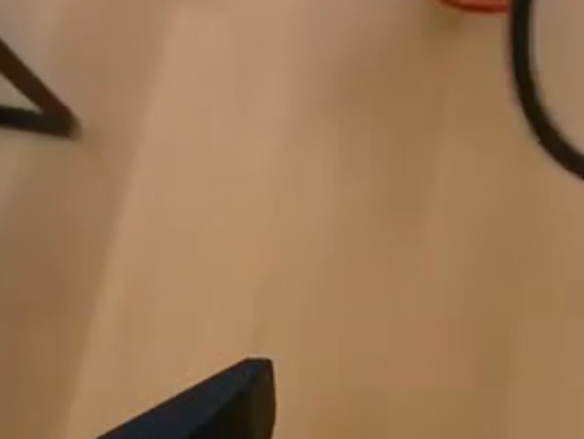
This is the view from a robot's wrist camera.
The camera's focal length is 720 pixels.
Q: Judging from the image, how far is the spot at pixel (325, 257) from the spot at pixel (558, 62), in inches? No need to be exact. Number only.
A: 6
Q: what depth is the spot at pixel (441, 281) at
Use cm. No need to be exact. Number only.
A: 33
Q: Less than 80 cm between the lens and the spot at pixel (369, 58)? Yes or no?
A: Yes.
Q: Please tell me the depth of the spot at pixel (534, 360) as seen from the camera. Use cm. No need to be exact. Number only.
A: 31
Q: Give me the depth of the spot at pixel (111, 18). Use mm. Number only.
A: 373
